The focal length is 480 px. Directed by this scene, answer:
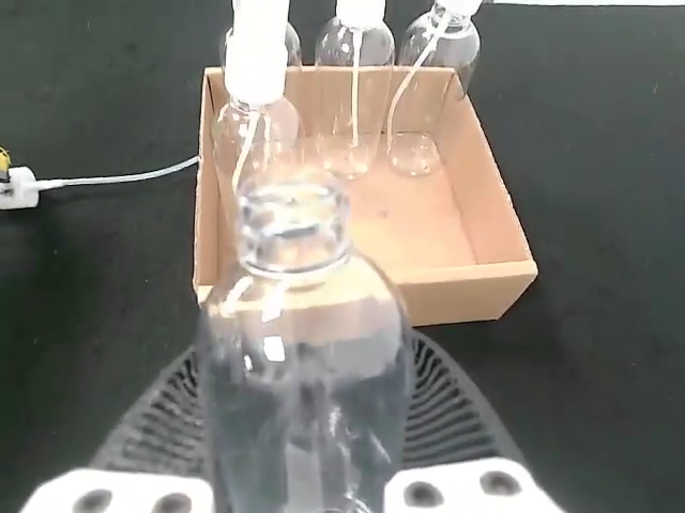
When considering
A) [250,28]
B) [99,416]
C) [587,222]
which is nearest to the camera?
[250,28]

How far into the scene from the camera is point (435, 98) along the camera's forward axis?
27.2cm

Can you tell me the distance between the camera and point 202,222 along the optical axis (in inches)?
8.68

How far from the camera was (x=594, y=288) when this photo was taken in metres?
0.269

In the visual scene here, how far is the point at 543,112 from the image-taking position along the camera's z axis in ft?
1.101

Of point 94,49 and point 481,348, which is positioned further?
point 94,49

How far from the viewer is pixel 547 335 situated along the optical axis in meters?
0.253

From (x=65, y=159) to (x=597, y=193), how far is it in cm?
32.0

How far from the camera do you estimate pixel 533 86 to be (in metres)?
0.349

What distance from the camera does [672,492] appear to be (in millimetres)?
218

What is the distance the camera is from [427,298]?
222 mm

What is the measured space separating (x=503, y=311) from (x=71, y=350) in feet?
0.694

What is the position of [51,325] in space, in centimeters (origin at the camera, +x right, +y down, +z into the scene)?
(-13.8, 3.6, 23.7)

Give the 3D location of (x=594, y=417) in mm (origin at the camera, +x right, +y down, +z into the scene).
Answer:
(123, 79, 233)

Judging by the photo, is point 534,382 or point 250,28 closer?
point 250,28

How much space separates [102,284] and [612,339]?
0.866 ft

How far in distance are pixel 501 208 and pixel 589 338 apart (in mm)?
84
